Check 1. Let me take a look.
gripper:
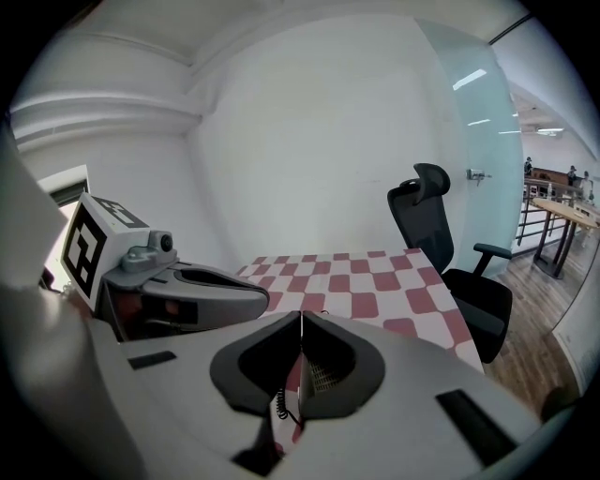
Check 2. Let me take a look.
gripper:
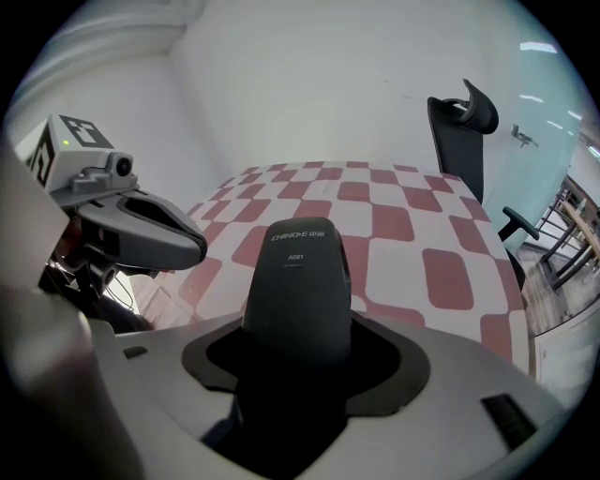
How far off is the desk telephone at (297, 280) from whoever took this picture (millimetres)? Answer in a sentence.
The desk telephone at (297, 280) appears at a camera distance of 91 millimeters.
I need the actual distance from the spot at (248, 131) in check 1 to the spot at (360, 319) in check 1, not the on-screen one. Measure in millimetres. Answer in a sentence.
In the real scene, the spot at (248, 131) in check 1 and the spot at (360, 319) in check 1 are separated by 1371 millimeters, point to point.
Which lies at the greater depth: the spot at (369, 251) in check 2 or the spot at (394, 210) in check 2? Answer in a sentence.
Given the spot at (369, 251) in check 2 and the spot at (394, 210) in check 2, the farther one from the lens is the spot at (394, 210) in check 2.
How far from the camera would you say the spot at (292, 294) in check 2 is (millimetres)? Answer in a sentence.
The distance from the camera to the spot at (292, 294) in check 2 comes out to 87 millimeters.
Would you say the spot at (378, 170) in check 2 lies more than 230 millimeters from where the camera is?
Yes.
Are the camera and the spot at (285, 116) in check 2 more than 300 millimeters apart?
Yes.
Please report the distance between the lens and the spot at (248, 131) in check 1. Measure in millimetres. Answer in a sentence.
The distance from the camera to the spot at (248, 131) in check 1 comes out to 944 millimeters.
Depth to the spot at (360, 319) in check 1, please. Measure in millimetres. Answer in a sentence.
The estimated depth of the spot at (360, 319) in check 1 from the camera is 289 millimeters.
